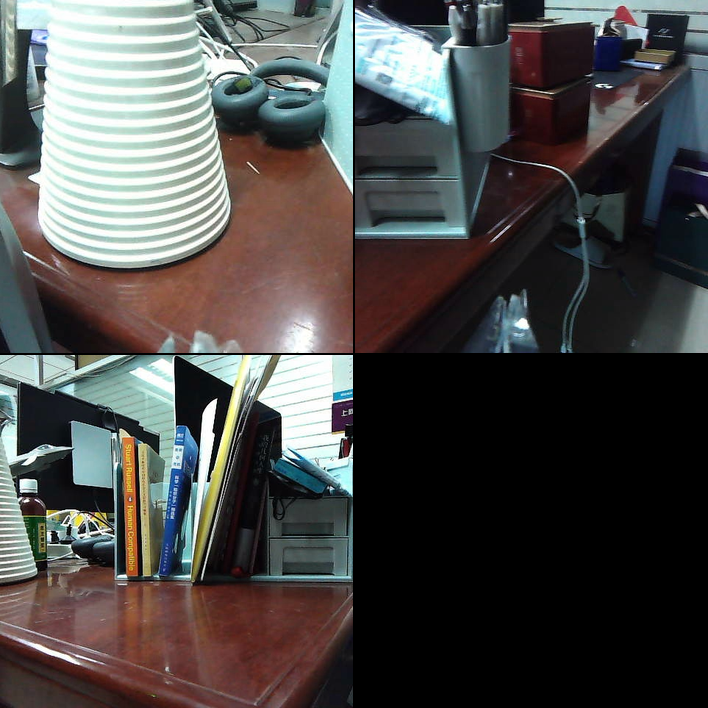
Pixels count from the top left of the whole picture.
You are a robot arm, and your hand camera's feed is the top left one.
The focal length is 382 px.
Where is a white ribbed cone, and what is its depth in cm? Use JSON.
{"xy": [133, 135], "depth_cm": 26.3}
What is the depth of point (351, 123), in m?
0.423
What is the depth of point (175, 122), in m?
0.273
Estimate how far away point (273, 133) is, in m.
0.492
